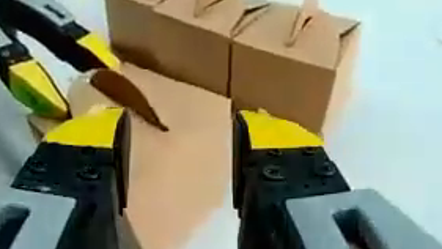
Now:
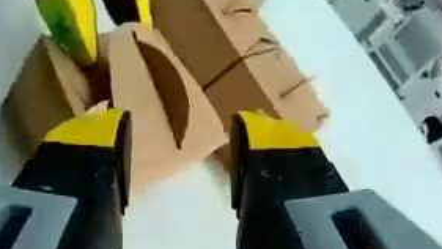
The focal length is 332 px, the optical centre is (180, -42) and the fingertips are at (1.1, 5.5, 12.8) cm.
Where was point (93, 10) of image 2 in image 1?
[46, 75]
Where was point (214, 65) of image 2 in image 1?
[219, 63]
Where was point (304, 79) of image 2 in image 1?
[309, 14]
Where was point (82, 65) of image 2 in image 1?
[60, 118]
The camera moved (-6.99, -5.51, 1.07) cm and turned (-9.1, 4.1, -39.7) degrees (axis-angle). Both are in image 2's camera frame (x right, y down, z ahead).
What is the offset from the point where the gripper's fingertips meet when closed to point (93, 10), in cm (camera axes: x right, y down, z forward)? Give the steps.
Same point in image 1: (46, 75)
Lens distortion: too large to triangulate
Depth ≈ 17.9 cm
Right of the camera = (x − centre x) × depth / focal length = (93 − 180) × 17.9 / 332 = -4.7 cm
Down from the camera = (y − centre y) × depth / focal length = (10 − (-42)) × 17.9 / 332 = 2.8 cm
Offset = (right, down, depth) − fingertips = (-4.7, 2.8, 17.9) − (1.1, 5.5, 12.8) = (-5.8, -2.7, 5.1) cm
Between the fingers? no
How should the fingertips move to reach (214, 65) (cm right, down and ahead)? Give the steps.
Same point in image 1: (219, 63)
Lens distortion: small
Corrected for the turn = (219, 63) rotated by (9.1, -4.1, 39.7) degrees = (140, 4)
Parallax in x = 140 − 214 = -74 px
Pixels from centre = 140 − 180 = -40 px
Depth = (focal length × move right − pixels from centre × move ahead) / parallax = (332 × (-6.99) − (-40) × 1.07) / (-74) = (-2320.68 − (-42.8)) / (-74) = -2277.88 / (-74) = 30.8 cm
Right of the camera ≈ 3.3 cm
Down from the camera ≈ 10.3 cm
Offset = (right, down, depth) − fingertips = (3.3, 10.3, 30.8) − (1.1, 5.5, 12.8) = (2.2, 4.8, 18.0) cm
Between the fingers? no
